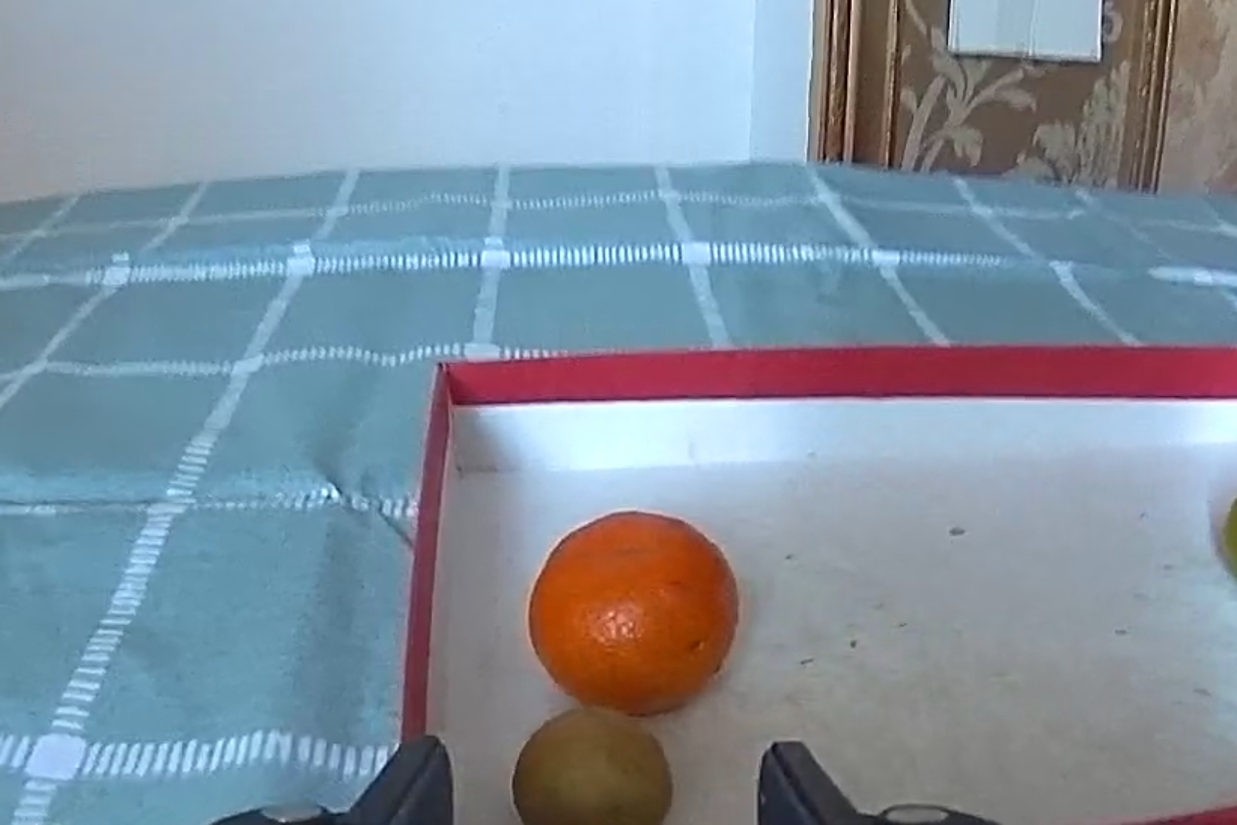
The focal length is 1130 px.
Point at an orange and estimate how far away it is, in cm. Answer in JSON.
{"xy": [634, 610], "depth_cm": 22.1}
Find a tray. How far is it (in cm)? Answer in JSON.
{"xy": [957, 369], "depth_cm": 33.4}
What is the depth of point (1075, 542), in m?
0.298
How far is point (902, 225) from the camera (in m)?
0.558
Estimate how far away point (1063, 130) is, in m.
0.934
